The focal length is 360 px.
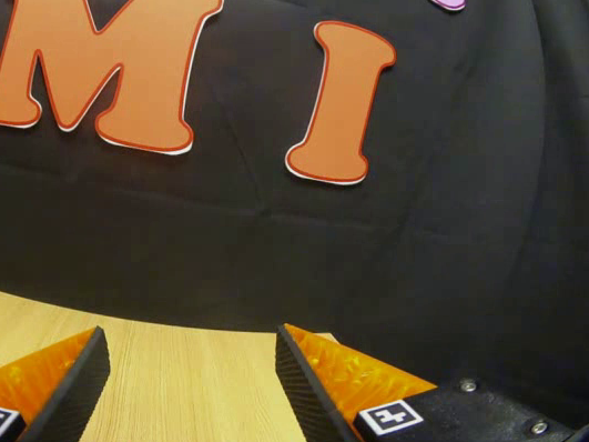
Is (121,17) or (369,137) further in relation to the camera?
(369,137)

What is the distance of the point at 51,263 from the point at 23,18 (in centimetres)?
48.3

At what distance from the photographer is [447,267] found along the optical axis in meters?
0.785

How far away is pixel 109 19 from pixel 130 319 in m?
0.605

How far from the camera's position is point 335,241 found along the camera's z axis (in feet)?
2.163

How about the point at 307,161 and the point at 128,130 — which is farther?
the point at 307,161

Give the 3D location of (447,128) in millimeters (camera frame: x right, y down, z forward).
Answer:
(326, -195, 669)

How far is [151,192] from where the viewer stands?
1.683ft

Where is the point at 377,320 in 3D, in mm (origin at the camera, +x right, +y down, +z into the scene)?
(200, 254, 777)

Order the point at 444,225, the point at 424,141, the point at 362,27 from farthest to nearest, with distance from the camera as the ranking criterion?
the point at 444,225 > the point at 424,141 > the point at 362,27

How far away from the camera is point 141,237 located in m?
0.538

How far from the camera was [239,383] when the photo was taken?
53.7 cm

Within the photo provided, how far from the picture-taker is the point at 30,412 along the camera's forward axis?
0.217 ft

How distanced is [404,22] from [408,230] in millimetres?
454

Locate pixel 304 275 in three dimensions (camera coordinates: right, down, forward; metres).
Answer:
(0.022, 0.116, 0.669)

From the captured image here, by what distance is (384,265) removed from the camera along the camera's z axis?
721mm

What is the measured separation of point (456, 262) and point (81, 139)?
82.4cm

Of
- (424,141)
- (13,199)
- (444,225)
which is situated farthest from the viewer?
(444,225)

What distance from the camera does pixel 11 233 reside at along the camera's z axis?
46.3 cm

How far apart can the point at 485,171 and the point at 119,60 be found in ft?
2.554

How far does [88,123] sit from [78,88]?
0.065 m

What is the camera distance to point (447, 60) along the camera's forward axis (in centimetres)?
62.6
